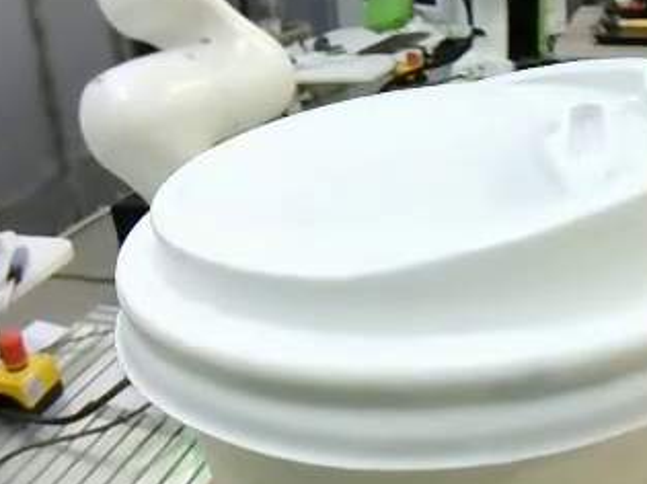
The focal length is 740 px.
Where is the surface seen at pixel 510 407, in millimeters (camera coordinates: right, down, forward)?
(15, 13, 58)

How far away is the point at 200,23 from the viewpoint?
75.4cm

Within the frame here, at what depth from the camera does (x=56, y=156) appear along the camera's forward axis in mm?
3837

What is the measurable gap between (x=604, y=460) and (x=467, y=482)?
13 millimetres

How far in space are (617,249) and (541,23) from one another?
32.9cm

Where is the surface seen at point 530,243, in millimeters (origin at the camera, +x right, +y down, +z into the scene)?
(17, 0, 58)

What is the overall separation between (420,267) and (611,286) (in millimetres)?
16

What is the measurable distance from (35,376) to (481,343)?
92.2 centimetres

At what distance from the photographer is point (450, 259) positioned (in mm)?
59

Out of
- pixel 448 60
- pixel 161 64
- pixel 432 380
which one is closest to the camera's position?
pixel 432 380

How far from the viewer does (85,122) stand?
2.323 ft

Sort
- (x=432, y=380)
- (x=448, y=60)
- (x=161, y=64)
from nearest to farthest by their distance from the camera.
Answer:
(x=432, y=380)
(x=161, y=64)
(x=448, y=60)

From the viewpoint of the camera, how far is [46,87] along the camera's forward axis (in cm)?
371.3

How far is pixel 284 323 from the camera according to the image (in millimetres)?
66

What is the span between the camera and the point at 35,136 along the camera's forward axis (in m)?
3.687

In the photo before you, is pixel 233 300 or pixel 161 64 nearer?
pixel 233 300

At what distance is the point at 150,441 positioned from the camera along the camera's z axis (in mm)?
814

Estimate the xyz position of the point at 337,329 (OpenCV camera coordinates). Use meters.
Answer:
(0.001, 0.007, 0.063)

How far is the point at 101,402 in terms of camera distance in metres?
0.819

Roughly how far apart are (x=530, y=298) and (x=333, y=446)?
21 millimetres

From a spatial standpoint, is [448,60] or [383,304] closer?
[383,304]

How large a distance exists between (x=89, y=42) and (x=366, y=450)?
13.854 feet

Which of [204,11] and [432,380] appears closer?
[432,380]
